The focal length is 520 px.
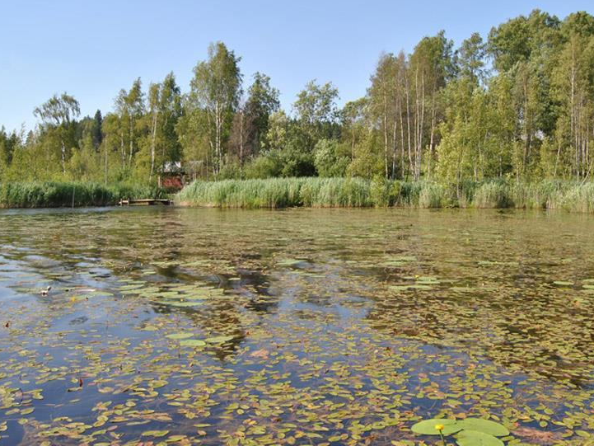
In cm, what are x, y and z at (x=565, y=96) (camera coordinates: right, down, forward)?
(1802, -846, 3388)

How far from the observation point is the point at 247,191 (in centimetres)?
2563

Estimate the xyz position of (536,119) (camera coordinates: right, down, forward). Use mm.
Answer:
(17004, -7363, 35982)

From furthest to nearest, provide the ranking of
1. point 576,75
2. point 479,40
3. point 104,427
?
point 479,40 > point 576,75 > point 104,427

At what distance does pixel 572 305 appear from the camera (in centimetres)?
485

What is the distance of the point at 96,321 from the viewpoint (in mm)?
4459

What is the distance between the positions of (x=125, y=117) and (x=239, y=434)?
45552mm

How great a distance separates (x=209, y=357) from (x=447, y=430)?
172cm

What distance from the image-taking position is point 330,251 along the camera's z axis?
28.9 ft

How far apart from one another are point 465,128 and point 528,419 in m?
24.5

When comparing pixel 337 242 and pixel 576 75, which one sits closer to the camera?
pixel 337 242

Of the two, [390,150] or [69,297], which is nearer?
[69,297]

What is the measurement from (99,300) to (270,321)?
6.11ft

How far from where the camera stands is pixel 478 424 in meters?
2.48

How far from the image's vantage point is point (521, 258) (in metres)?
7.85

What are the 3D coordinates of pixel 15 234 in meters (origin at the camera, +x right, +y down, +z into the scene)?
(-6.06, 0.24, 11.69)

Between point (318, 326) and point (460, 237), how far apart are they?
7.42 m

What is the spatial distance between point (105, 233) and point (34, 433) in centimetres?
1014

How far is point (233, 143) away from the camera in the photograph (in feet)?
131

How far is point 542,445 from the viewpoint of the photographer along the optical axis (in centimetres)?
228

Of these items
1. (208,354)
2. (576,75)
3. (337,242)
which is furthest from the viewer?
(576,75)

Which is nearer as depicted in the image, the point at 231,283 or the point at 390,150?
the point at 231,283

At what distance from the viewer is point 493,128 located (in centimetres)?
2595
